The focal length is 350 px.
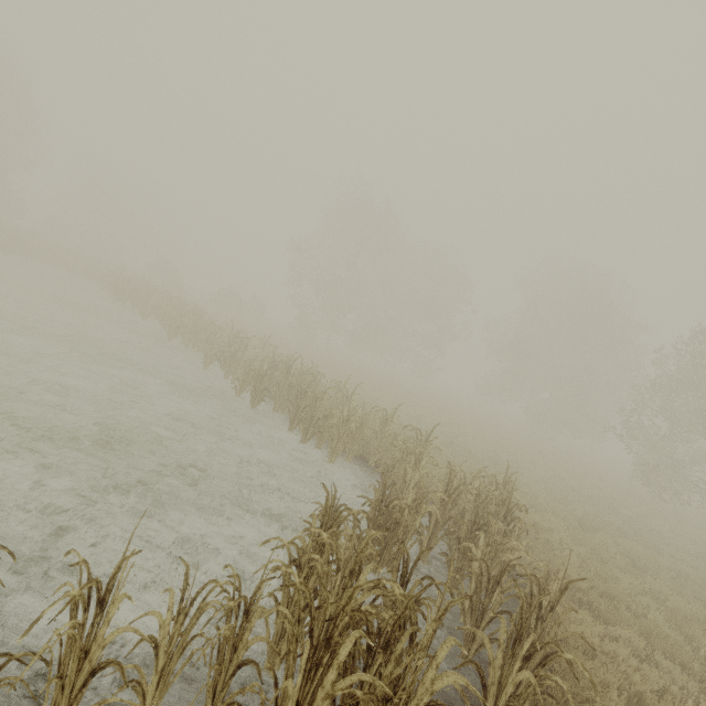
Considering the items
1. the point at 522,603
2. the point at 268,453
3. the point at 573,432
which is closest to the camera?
the point at 522,603

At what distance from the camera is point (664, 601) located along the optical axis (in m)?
8.37

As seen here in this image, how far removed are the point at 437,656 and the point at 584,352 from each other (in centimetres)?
3484

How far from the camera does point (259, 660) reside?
389cm

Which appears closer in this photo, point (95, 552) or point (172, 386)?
point (95, 552)

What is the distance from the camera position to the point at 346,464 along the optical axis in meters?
10.1

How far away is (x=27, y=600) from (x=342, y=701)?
136 inches

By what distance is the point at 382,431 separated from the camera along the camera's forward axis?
34.7 feet

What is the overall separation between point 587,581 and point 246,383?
10.7 m

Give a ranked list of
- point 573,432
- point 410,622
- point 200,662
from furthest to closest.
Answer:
point 573,432 > point 200,662 > point 410,622

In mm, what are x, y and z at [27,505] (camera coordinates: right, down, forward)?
(-4567, 2140, 4945)

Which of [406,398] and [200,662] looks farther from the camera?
[406,398]

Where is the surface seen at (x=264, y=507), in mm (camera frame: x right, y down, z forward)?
(-1717, 2996, 6824)

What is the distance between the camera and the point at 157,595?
4266mm

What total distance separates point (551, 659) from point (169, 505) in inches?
221

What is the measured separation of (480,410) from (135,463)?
3300cm

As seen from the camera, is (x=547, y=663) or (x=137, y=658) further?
(x=137, y=658)

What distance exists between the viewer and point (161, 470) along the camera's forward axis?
6.89 metres

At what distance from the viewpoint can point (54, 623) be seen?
3.56m

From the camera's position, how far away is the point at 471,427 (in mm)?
23203

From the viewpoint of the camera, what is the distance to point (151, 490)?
6.21 meters

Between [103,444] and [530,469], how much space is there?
54.7 ft
